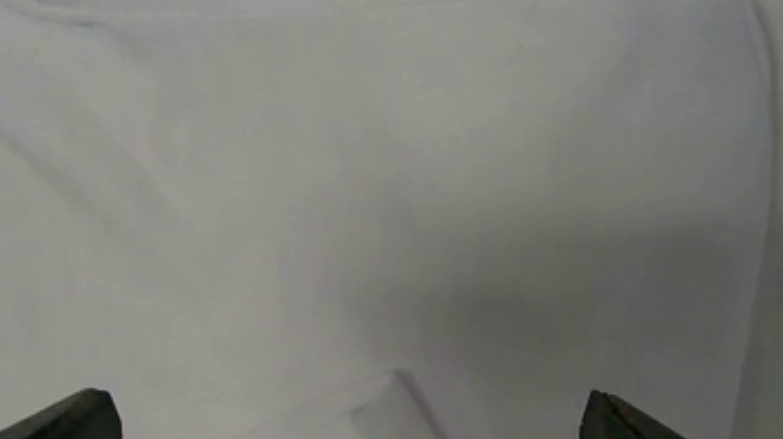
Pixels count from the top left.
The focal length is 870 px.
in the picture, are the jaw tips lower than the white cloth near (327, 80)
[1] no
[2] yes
2

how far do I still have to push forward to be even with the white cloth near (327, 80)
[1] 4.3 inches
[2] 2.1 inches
1

